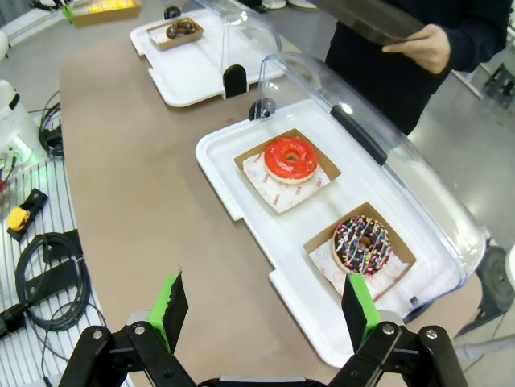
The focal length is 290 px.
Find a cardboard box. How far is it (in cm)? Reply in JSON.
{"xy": [169, 43], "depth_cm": 70.4}
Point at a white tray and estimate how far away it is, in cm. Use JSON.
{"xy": [282, 234], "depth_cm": 45.7}
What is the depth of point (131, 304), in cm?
39.2
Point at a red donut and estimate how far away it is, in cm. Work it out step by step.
Location: (290, 157)
Opposite edges: (264, 160), (317, 160)
Size in pixels = 317 - 264 = 53 px
True size ~ 9.2 cm
Depth = focal length * true size / size in pixels = 290 * 9.2 / 53 = 50.3 cm
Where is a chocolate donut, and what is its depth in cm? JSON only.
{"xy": [362, 245], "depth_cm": 41.6}
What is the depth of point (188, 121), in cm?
58.1
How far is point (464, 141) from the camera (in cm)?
190.1
